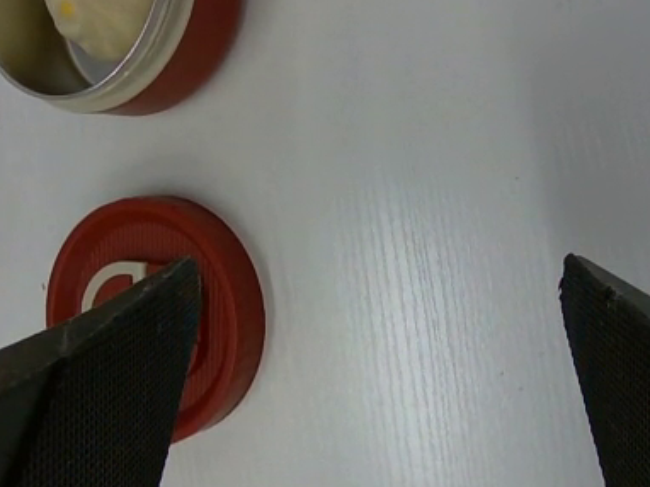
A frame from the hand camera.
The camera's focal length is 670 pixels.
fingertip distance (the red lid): 20.5 centimetres
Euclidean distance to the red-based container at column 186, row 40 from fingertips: 16.8 centimetres
